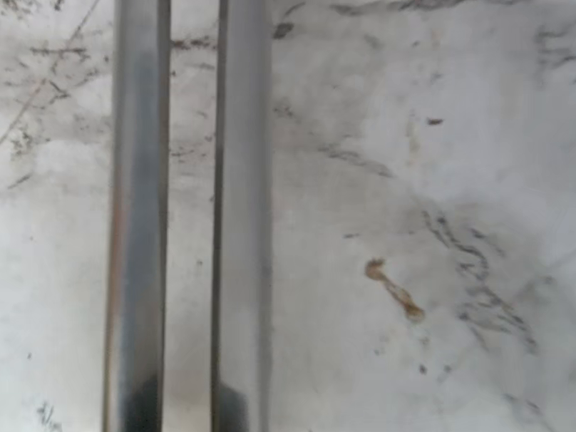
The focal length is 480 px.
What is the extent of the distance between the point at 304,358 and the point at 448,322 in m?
0.036

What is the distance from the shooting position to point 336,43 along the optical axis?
0.118 metres

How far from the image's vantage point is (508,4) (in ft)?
0.417

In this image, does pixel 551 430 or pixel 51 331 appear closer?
pixel 51 331

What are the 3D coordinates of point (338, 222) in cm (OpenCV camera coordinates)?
(1.1, 0.2, 11.9)

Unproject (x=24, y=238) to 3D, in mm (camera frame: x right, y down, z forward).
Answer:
(-62, 5, 103)

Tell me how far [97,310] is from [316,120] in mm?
67

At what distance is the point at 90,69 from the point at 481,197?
0.317 feet

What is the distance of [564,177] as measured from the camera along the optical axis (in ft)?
0.429

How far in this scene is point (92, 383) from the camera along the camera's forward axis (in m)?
0.107

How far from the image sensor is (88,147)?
0.347 ft

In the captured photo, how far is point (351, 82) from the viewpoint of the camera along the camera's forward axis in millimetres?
119

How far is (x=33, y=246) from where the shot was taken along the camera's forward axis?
103 mm

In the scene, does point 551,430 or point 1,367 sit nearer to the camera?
point 1,367

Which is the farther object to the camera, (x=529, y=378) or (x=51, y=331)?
(x=529, y=378)

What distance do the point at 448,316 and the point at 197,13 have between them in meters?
0.090

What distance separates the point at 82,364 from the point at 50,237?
0.029 metres

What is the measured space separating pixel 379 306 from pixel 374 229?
0.69 inches

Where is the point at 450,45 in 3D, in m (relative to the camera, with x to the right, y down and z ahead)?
(0.036, -0.037, 0.124)

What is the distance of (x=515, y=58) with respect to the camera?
0.419 ft

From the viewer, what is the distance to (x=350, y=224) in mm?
120
